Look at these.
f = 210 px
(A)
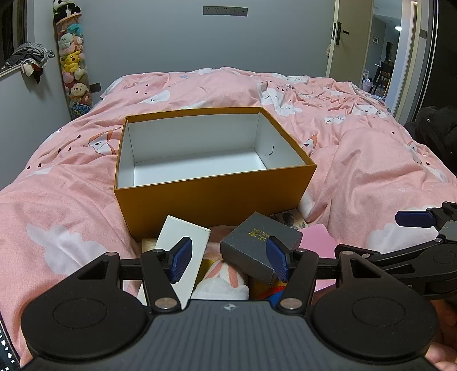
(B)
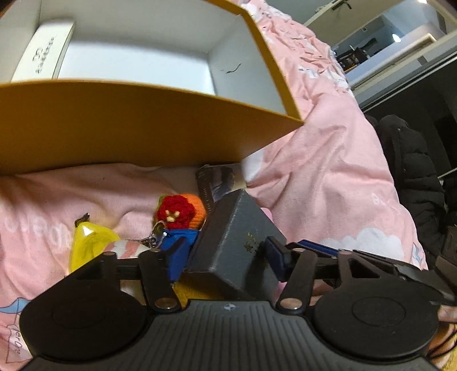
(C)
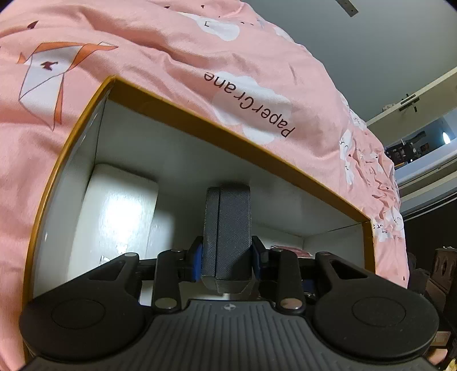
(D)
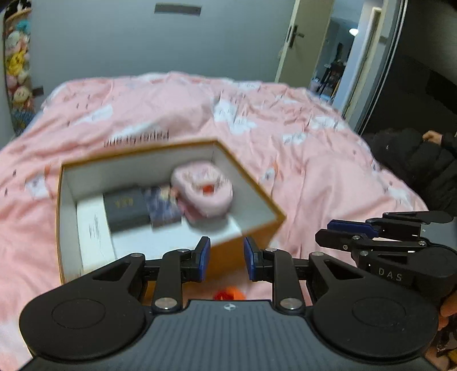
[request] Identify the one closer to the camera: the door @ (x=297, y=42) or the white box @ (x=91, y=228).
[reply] I'd say the white box.
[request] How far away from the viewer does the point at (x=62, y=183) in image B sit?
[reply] Around 13.8 cm.
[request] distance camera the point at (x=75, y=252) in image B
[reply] Close to 13.0 cm.
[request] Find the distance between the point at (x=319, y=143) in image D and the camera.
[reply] About 57.5 cm from the camera.
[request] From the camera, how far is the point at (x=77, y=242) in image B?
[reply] I'd estimate 13.4 cm.
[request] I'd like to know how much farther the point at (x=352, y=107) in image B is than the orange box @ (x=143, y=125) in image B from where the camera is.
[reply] Looks like 20.5 cm.
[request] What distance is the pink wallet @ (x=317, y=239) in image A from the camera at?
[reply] Around 29.4 cm.
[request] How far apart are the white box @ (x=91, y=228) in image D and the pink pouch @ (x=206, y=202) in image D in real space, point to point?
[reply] I get 19.9 cm.
